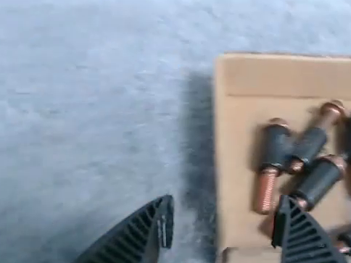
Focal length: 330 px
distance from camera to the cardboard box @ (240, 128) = 25.3 cm
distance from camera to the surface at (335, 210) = 20.4 cm
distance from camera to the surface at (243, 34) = 33.8 cm
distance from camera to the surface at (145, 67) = 30.2 cm
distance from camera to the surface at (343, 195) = 21.1 cm
